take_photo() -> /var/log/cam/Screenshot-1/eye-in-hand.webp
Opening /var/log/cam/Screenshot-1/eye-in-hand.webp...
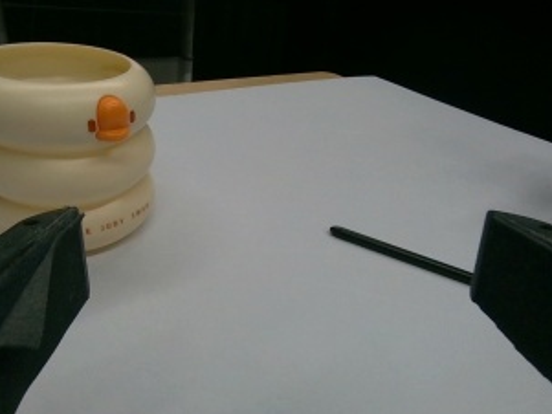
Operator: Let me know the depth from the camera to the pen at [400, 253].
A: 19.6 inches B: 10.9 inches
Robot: B
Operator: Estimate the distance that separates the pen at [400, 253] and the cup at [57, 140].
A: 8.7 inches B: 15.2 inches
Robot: A
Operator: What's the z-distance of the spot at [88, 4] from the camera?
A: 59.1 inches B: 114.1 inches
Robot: A
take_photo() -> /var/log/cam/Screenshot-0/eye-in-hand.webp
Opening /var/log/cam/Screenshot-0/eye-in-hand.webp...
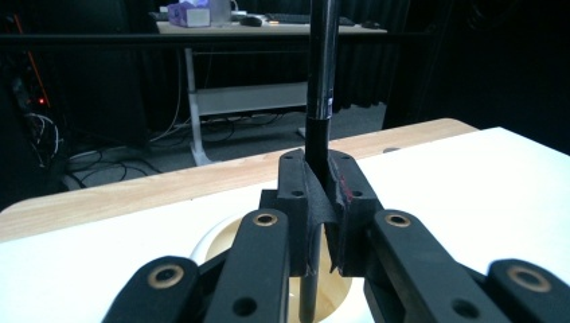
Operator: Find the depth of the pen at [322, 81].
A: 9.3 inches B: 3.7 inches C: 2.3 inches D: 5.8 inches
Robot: B
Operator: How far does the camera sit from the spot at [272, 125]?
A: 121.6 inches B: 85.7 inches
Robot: B
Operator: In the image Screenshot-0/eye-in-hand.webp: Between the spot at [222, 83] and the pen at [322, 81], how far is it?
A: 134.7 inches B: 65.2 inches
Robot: B
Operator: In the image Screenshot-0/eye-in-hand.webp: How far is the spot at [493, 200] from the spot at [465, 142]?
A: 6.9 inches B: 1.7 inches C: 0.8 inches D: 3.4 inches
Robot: A
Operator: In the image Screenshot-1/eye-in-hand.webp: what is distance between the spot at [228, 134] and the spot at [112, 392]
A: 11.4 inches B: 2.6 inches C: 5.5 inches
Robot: A
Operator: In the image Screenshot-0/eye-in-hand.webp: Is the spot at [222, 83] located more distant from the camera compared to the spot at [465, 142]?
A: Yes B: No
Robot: A
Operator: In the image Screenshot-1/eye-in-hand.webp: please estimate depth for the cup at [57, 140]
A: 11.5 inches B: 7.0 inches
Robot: B
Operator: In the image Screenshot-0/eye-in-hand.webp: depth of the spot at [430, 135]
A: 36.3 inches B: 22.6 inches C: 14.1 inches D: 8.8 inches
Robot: B
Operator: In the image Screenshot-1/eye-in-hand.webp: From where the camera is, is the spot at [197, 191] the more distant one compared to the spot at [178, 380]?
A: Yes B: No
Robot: A
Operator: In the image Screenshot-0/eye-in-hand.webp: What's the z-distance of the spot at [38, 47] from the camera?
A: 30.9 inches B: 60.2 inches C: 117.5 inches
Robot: A
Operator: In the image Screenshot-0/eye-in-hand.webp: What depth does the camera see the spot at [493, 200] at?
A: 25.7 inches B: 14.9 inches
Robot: B
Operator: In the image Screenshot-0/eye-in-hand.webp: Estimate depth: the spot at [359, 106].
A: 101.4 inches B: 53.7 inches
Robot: A
